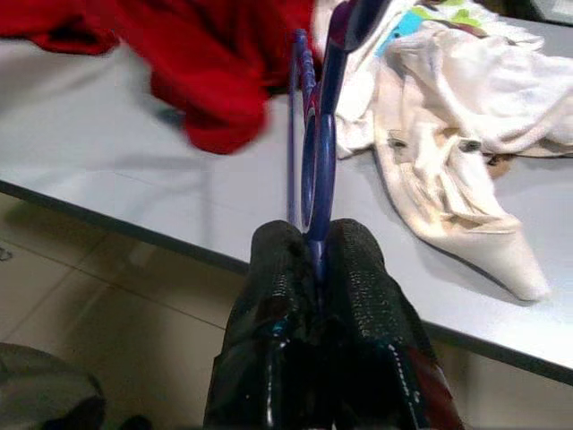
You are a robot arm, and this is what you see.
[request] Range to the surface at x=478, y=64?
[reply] 33.9cm.
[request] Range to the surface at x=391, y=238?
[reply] 26.4cm.
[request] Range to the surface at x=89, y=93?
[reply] 38.4cm.
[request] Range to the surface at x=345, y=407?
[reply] 6.1cm.
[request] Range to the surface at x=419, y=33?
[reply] 34.4cm.
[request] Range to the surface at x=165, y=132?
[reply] 33.9cm.
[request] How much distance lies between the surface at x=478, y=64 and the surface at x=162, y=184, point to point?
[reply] It's about 30.3cm.
